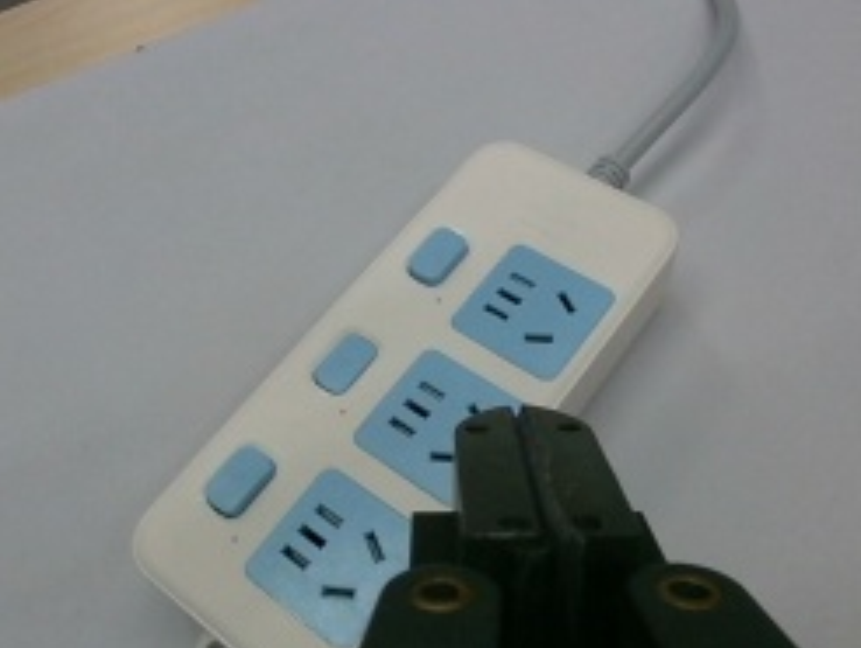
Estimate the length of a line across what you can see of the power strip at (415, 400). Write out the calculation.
Physical size ~ 16.3 cm
Endpoints: (207, 631), (606, 190)
Size in the image = sqrt((606 - 207)**2 + (631 - 190)**2) = 595 px
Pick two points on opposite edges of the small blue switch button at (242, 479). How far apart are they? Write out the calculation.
Physical size ~ 1.8 cm
Endpoints: (214, 508), (266, 456)
Size in the image = sqrt((266 - 214)**2 + (508 - 456)**2) = 74 px
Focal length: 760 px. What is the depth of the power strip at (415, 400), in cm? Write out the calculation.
Distance = focal length * physical size / size in the image = 760 * 16.3 / 595 = 20.8 cm
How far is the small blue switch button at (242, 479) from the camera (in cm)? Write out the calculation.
Distance = focal length * physical size / size in the image = 760 * 1.8 / 74 = 18.5 cm
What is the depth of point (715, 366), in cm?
23.2
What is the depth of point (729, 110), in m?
0.278
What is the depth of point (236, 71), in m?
0.309
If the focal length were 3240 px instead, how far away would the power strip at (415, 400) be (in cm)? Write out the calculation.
Distance = focal length * physical size / size in the image = 3240 * 16.3 / 595 = 88.8 cm
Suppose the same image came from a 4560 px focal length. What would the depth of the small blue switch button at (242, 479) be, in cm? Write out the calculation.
Distance = focal length * physical size / size in the image = 4560 * 1.8 / 74 = 110.9 cm
